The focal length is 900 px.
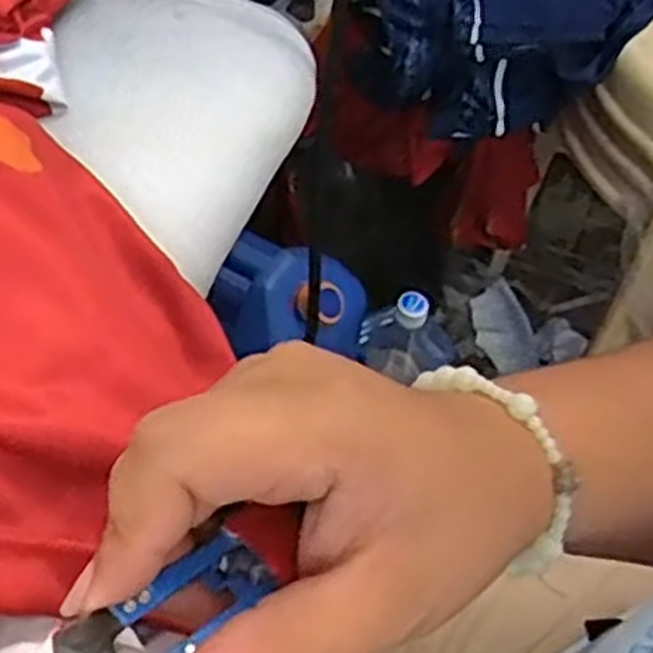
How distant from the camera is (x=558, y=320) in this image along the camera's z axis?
50.25 inches

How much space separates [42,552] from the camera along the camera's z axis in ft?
0.99

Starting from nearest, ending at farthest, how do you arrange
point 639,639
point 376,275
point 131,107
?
point 639,639 < point 131,107 < point 376,275

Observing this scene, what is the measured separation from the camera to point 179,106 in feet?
1.52

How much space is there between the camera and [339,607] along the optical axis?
0.21 m

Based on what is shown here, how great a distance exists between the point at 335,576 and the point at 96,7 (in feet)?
1.27

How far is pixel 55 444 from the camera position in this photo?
0.993 ft

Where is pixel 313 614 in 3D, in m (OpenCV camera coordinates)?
(-0.004, 0.062, 0.209)

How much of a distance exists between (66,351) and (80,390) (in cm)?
1.5

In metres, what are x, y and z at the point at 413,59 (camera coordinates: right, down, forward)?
(0.074, -0.234, 0.785)

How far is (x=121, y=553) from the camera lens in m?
0.20

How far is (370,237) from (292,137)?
0.63 m

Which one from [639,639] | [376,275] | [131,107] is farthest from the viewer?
[376,275]

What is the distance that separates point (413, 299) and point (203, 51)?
0.50m

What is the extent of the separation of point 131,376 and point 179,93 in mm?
202

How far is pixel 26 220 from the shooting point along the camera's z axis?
1.049 ft

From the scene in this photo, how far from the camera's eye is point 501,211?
1.06 m

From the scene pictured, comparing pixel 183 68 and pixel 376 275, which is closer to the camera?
pixel 183 68

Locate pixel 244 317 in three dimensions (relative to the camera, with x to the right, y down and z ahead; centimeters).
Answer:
(-7.9, -1.0, 84.3)

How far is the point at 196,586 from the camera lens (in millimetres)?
226

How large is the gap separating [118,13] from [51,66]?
0.219ft
